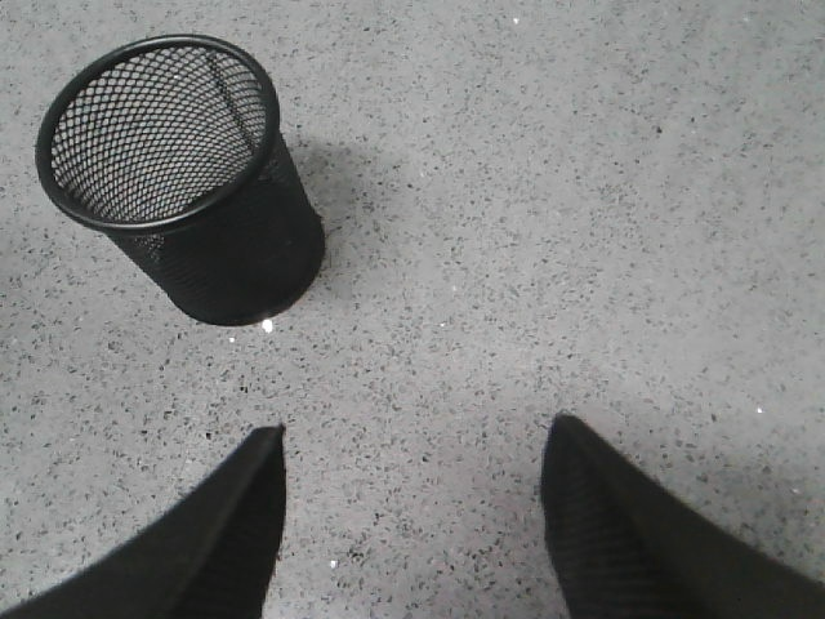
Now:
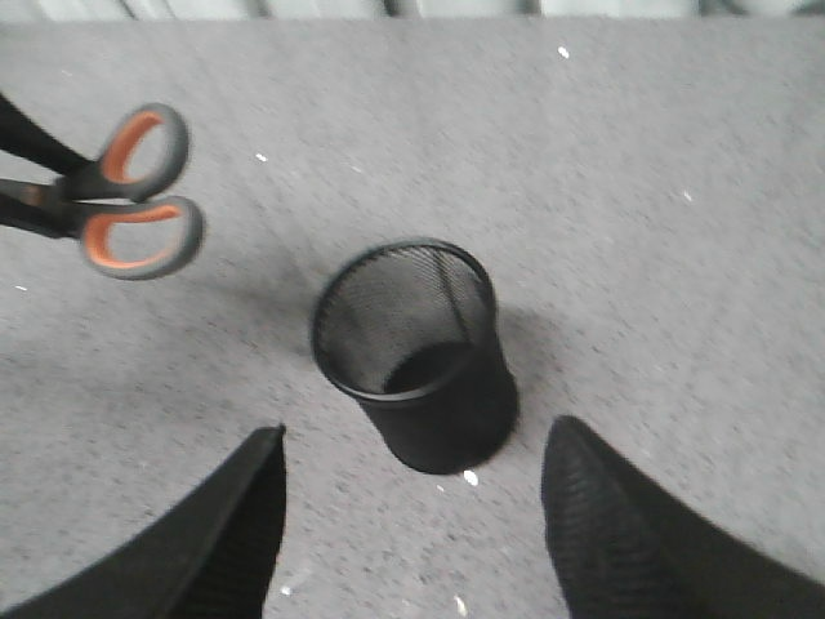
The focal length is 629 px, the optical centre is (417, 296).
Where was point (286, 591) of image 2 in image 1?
[45, 463]
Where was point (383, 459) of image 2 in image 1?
[164, 313]
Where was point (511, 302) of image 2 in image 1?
[319, 134]
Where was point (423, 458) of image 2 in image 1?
[210, 308]
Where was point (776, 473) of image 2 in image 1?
[578, 305]
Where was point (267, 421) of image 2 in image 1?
[19, 275]
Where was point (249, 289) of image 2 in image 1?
out of view
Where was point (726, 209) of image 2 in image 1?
[552, 36]
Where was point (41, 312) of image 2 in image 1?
out of view
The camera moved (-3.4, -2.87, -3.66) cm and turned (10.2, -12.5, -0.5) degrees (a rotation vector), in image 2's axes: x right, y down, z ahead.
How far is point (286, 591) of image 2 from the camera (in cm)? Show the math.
Same point in image 1: (45, 463)
Lens distortion: small
Without the rotation = (45, 463) rotated by (-10.2, 12.5, 0.5) degrees = (193, 564)
Disparity in x = 193 − 286 = -93 px
Pixels from centre = 193 − 417 = -224 px
Depth = (focal length × move right − pixels from centre × move ahead) ÷ disparity = (629 × (-3.4) − (-224) × (-3.66)) ÷ (-93) = (-2138.6 − 819.84) ÷ (-93) = -2958.44 ÷ (-93) = 31.8 cm
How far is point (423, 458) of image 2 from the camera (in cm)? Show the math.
Same point in image 1: (210, 308)
Lens distortion: small
Without the rotation = (210, 308) rotated by (-10.2, 12.5, 0.5) degrees = (351, 418)
Disparity in x = 351 − 423 = -72 px
Pixels from centre = 351 − 417 = -66 px
Depth = (focal length × move right − pixels from centre × move ahead) ÷ disparity = (629 × (-3.4) − (-66) × (-3.66)) ÷ (-72) = (-2138.6 − 241.56) ÷ (-72) = -2380.16 ÷ (-72) = 33.1 cm
